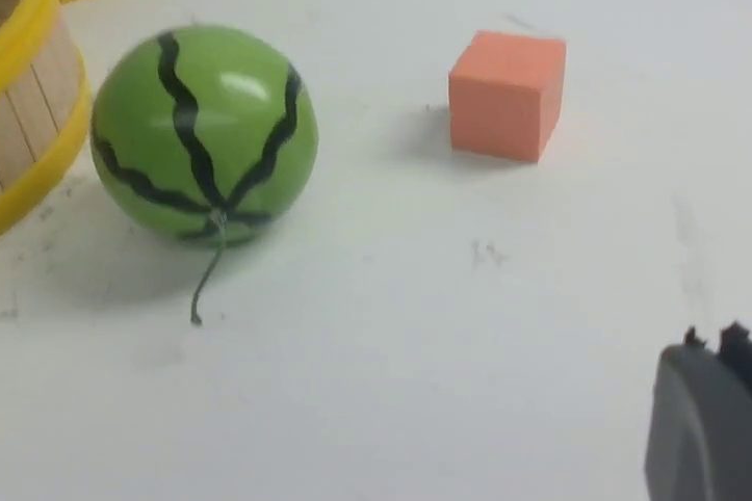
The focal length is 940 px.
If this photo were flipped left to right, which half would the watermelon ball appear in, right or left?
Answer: Right.
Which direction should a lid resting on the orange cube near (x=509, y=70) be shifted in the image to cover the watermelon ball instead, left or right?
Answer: Left.
